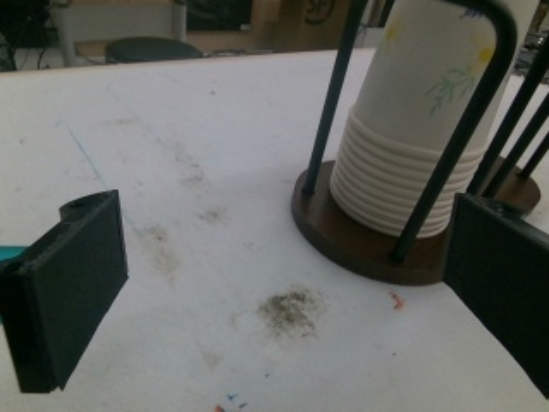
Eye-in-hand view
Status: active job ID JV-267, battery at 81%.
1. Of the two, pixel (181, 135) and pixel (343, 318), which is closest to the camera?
Pixel (343, 318).
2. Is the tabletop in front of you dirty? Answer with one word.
Yes
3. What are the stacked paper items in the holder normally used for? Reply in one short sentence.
They are normally used for drinking beverages.
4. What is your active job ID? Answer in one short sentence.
My active job ID is JV-267.
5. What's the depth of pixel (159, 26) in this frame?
1.770 m.
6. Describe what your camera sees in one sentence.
Between two black gripper fingers, a stack of white paper cups with a floral print sits upside down in a holder with a dark round base and black rods, on a white table marked with dark smudges and small colored bits.
